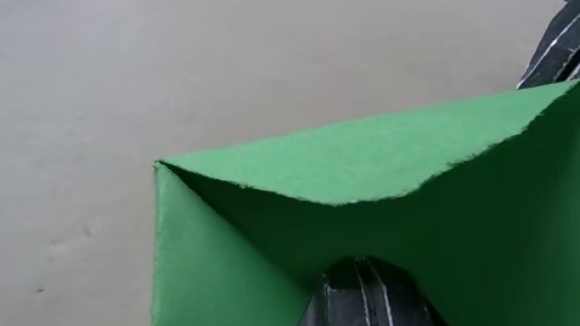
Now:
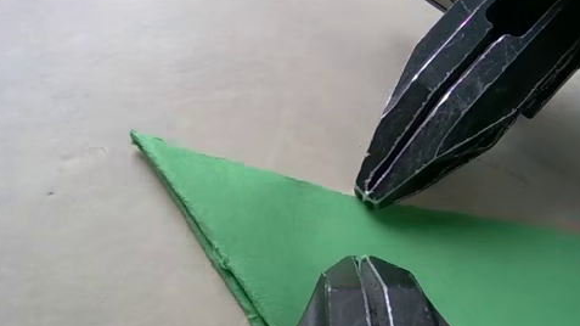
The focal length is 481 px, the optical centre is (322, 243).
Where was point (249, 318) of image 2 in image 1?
out of view
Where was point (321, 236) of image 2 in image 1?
out of view
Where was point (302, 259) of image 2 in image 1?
out of view
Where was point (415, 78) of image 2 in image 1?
moved
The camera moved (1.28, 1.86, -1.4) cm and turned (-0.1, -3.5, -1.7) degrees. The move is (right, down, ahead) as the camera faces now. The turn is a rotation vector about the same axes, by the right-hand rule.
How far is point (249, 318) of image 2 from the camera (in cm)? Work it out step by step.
Same point in image 1: out of view, so can't triangulate
Estimated depth: about 9.5 cm
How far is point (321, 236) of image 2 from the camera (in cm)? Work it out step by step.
Same point in image 1: out of view, so can't triangulate
Estimated depth: about 10.7 cm
